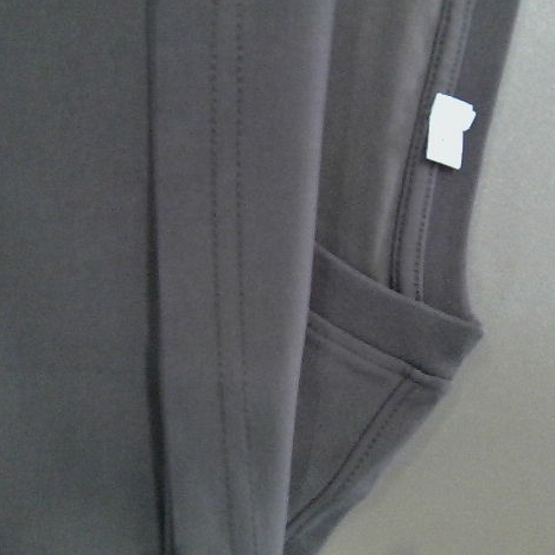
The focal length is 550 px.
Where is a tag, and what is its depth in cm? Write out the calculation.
Position in the image: (452, 115)
Edge pixels: (438, 162), (457, 98)
Apparent span = √((457 - 438)² + (162 - 98)²) = 67 px
Physical span ≈ 1.9 cm
Depth = focal length × physical span / apparent span = 550 × 1.9 / 67 = 15.6 cm
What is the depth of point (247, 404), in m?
0.146
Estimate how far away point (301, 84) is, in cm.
14.0
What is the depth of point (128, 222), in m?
0.140
